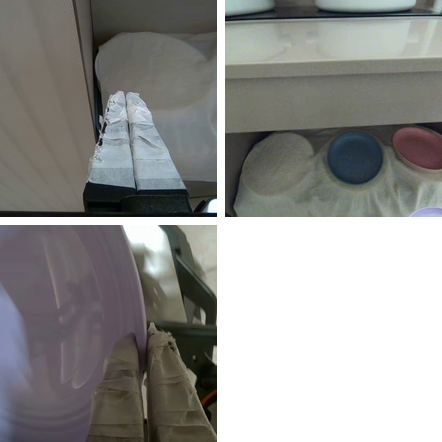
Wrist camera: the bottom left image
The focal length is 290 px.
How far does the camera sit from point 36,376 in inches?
7.94

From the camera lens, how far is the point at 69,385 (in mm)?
189

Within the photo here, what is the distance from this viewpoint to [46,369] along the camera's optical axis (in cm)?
19.8

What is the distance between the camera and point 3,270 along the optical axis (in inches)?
7.42

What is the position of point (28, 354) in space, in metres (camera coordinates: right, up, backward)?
(-0.054, -0.014, -0.203)

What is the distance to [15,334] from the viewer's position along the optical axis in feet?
0.667

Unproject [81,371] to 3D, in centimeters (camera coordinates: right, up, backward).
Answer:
(-1.7, -2.3, -18.2)

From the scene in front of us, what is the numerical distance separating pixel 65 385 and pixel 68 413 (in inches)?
0.72

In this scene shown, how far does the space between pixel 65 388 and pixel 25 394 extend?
0.106 ft

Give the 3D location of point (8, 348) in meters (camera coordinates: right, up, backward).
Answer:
(-0.069, -0.010, -0.205)

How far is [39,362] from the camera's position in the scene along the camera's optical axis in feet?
0.657

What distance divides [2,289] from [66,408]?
3.43 inches

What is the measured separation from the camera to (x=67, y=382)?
190 millimetres

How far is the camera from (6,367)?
20.6 cm

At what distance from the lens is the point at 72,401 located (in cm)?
18.7

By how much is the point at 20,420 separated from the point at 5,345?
2.05 inches
